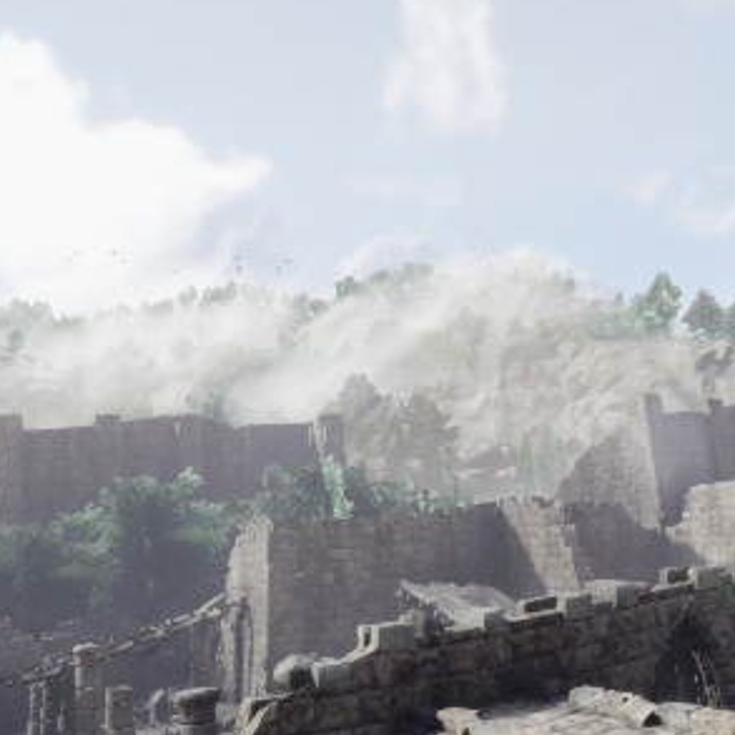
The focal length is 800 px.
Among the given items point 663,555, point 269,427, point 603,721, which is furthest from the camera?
point 269,427

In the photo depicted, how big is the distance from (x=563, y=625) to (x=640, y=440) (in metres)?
30.2

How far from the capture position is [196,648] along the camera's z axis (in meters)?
25.7

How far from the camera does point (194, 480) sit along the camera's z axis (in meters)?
42.8

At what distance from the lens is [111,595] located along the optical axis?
128 feet

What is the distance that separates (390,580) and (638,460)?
15.6 m

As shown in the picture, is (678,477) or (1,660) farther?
(678,477)

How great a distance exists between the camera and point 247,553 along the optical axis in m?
32.8

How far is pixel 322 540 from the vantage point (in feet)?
102

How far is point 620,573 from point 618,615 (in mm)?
26687

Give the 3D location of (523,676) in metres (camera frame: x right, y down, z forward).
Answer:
(2.25, 4.45, 11.06)

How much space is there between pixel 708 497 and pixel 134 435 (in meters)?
33.6

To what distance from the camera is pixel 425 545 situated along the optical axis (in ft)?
108

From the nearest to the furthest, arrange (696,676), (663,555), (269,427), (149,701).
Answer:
1. (696,676)
2. (149,701)
3. (663,555)
4. (269,427)

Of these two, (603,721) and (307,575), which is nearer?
(603,721)

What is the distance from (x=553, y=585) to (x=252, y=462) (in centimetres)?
3472

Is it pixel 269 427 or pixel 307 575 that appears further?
pixel 269 427

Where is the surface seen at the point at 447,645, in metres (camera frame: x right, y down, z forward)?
(1.15, 3.82, 10.74)

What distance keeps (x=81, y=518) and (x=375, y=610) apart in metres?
18.8

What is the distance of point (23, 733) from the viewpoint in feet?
106

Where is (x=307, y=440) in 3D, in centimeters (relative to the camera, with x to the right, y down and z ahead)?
(-399, 599, 6393)

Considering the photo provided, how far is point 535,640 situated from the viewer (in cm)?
1127

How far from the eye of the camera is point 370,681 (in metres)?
10.2
